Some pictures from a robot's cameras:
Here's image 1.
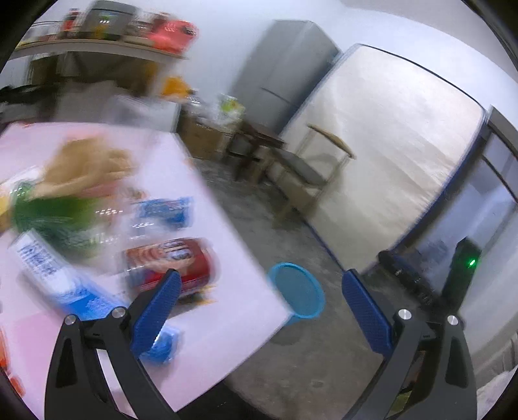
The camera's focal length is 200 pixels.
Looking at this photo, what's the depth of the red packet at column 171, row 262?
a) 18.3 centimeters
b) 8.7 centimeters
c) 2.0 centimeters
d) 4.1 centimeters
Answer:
a
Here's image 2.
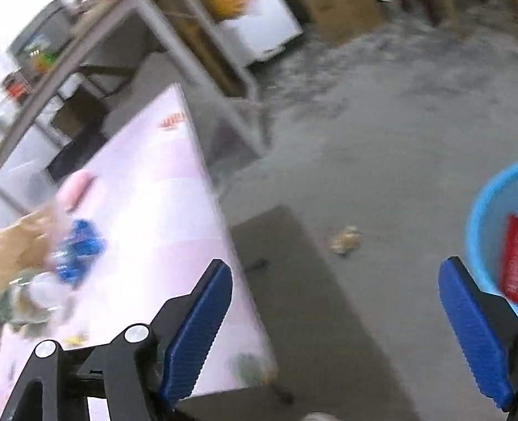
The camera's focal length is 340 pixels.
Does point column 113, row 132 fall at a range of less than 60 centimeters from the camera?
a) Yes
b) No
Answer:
b
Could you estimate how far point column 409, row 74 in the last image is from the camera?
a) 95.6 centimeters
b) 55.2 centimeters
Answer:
a
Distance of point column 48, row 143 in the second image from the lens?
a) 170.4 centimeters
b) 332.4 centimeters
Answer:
a
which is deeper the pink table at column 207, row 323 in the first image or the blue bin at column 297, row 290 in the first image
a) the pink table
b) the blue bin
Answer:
b
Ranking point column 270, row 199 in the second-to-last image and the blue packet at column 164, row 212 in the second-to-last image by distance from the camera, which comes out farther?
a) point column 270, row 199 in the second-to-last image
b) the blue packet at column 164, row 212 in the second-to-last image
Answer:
a
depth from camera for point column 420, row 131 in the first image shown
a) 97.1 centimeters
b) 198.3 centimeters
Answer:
a
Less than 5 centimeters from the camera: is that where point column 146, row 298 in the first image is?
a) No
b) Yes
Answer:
a
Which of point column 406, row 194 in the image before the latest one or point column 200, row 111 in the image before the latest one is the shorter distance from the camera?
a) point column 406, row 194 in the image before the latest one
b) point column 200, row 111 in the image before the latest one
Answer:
a
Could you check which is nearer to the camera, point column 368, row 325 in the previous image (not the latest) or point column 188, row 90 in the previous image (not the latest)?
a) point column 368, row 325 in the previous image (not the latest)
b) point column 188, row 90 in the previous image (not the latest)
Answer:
a
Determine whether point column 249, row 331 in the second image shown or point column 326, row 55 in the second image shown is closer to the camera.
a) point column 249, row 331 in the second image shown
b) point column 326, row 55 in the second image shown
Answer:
a
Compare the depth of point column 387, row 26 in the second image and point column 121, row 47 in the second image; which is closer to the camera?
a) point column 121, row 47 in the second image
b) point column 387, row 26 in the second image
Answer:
b
